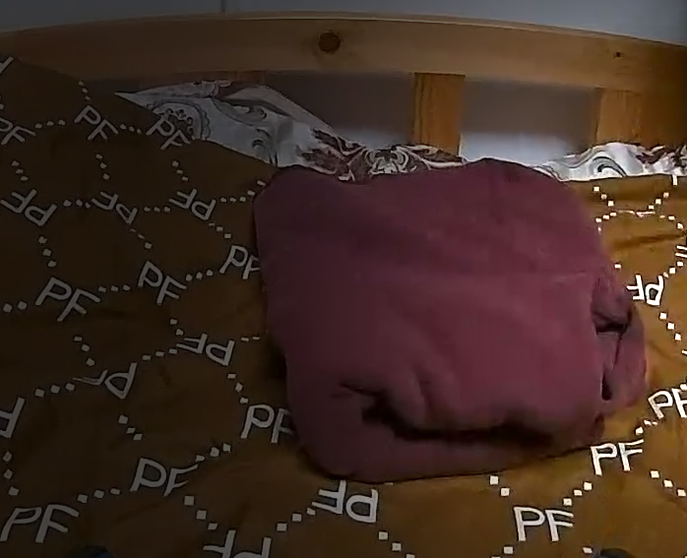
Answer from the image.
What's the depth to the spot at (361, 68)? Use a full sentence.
The camera is separated from the spot at (361, 68) by 65.6 centimeters.
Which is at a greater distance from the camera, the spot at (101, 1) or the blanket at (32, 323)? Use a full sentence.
In terms of distance to the camera, between the spot at (101, 1) and the blanket at (32, 323) the larger belongs to the spot at (101, 1).
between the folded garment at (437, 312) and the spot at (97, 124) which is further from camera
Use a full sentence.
Of the pair the folded garment at (437, 312) and the spot at (97, 124), the one farther out is the spot at (97, 124).
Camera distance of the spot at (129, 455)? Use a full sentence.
Measured from the camera, the spot at (129, 455) is 35.2 centimeters away.
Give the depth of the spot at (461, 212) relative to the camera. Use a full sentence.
The spot at (461, 212) sits 48.4 centimeters from the camera.
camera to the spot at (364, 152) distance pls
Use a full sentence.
The distance between the lens and the spot at (364, 152) is 65.5 centimeters.
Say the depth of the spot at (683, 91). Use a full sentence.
The spot at (683, 91) is at a depth of 67.9 centimeters.
